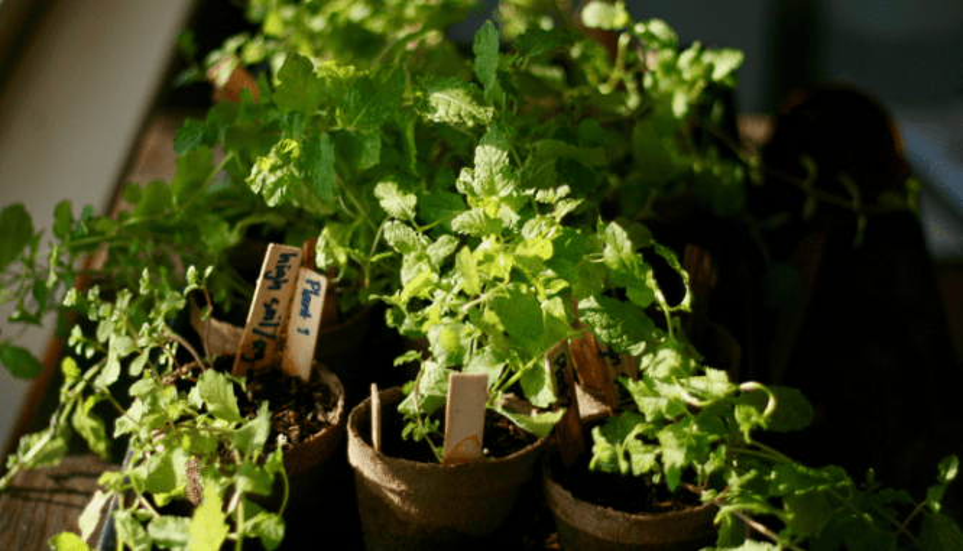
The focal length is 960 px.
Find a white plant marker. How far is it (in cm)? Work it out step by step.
Pixel: (268, 308)
Edge pixels: (245, 373), (287, 246)
Size in pixels = √((287 - 245)² + (373 - 246)²) = 134 px
True size ≈ 6.0 cm
Depth = focal length × true size / size in pixels = 960 × 6.0 / 134 = 43.0 cm
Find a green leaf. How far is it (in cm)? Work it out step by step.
Pixel: (619, 324)
Edge pixels: (579, 302), (654, 344)
Size in pixels = √((654 - 579)² + (344 - 302)²) = 86 px
True size ≈ 3.2 cm
Depth = focal length × true size / size in pixels = 960 × 3.2 / 86 = 35.7 cm
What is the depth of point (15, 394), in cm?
51.3
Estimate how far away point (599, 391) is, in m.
0.418
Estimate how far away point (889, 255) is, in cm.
58.9
